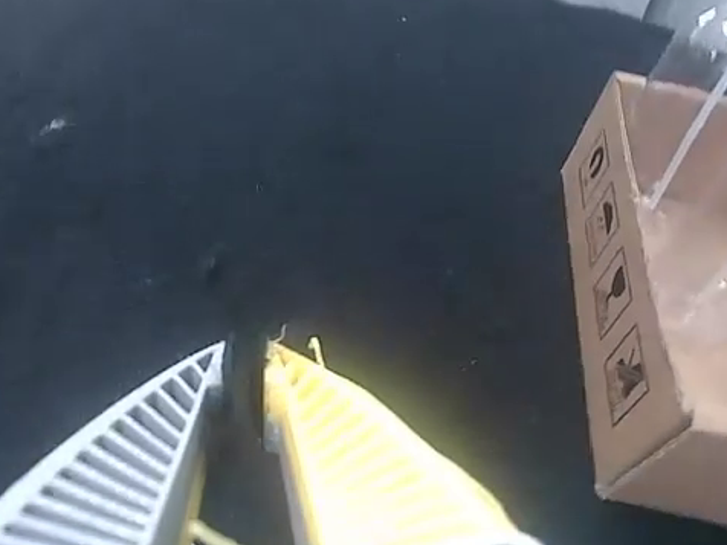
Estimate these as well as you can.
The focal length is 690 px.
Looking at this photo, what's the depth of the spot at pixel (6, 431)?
19.3 centimeters
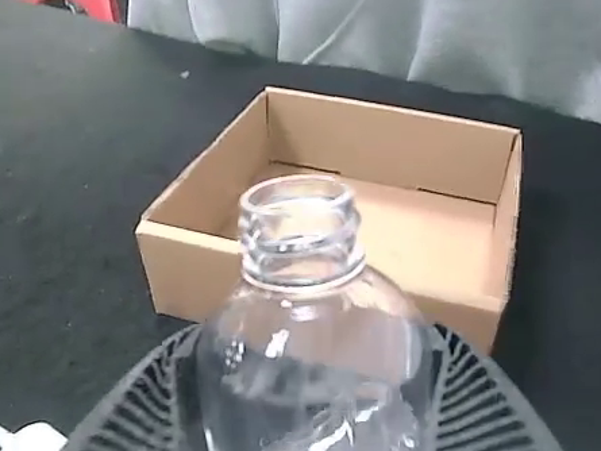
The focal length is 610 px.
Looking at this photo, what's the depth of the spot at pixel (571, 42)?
42.3 centimeters
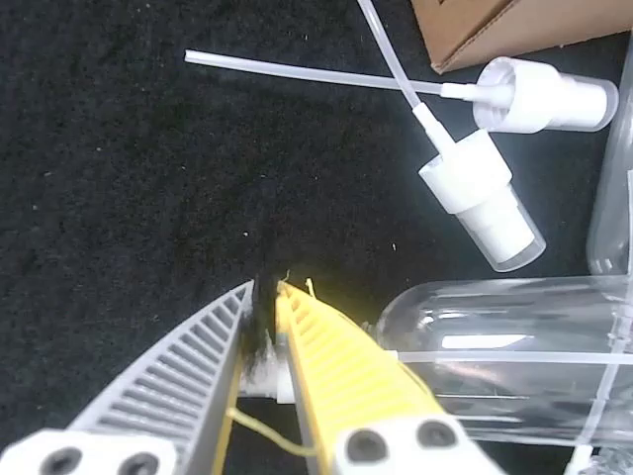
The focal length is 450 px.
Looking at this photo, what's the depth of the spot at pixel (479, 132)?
14.7 centimeters
